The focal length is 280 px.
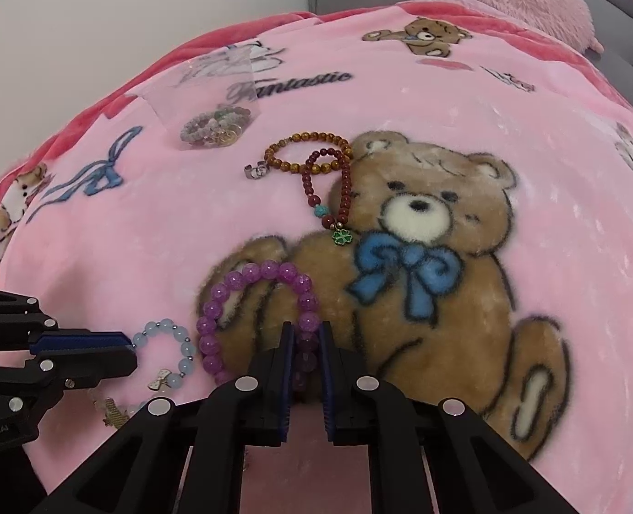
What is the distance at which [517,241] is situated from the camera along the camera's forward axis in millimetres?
134

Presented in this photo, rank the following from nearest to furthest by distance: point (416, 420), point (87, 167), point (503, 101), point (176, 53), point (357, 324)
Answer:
point (416, 420)
point (357, 324)
point (503, 101)
point (87, 167)
point (176, 53)

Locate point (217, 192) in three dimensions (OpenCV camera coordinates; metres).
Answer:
(-0.073, -0.048, 0.197)

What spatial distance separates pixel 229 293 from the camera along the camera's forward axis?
141mm

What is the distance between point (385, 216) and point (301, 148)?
101 millimetres

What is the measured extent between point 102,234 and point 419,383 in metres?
0.249

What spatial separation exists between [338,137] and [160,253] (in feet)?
0.532

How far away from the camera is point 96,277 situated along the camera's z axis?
0.159 m

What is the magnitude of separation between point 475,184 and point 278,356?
0.166m

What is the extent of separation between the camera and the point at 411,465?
0.048 m

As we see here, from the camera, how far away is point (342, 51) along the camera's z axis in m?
0.366

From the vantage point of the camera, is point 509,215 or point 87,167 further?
point 87,167

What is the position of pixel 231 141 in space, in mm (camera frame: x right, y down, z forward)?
(-79, -110, 241)

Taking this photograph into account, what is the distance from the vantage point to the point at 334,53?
360 millimetres

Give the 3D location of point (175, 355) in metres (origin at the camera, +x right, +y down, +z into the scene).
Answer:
(-0.071, 0.050, 0.123)

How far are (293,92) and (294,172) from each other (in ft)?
0.513

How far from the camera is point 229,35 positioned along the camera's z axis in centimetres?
53.6

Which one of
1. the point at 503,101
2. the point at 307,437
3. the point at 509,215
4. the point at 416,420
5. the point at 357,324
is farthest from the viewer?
the point at 503,101

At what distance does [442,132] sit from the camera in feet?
0.691

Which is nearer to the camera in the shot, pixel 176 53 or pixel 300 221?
pixel 300 221

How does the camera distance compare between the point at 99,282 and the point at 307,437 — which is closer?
the point at 307,437

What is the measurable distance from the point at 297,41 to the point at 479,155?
0.451 meters

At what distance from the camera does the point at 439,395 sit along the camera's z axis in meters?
0.098
